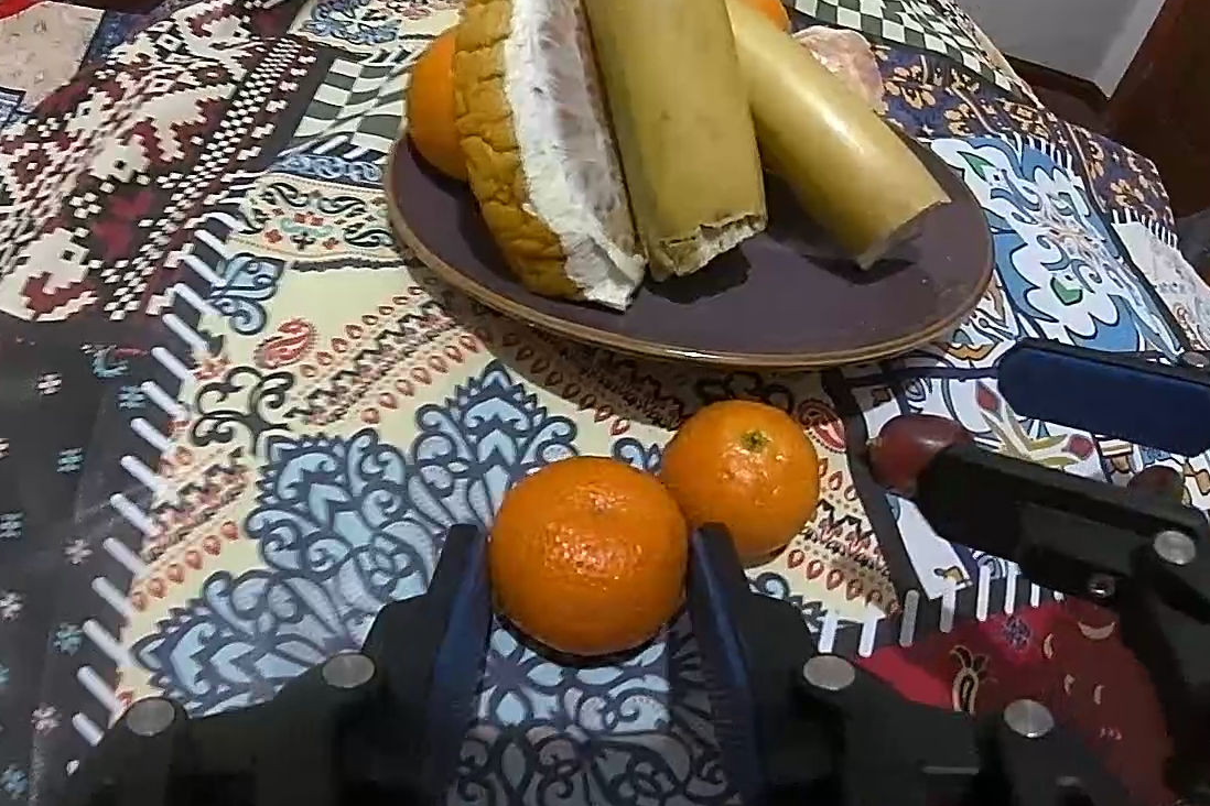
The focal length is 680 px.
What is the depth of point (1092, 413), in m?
0.116
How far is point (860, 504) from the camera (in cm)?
15.2
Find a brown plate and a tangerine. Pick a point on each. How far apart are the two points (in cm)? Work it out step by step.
Brown plate: at (777, 302), depth ≈ 17.8 cm
Tangerine: at (587, 545), depth ≈ 11.0 cm
Difference in the image plane ≈ 7.0 cm
Depth difference = 17.8 - 11.0 = 6.8 cm
Distance = √(difference in the image plane² + depth difference²) = √(7.0² + 6.8²) = 9.8 cm
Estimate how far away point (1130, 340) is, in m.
0.193
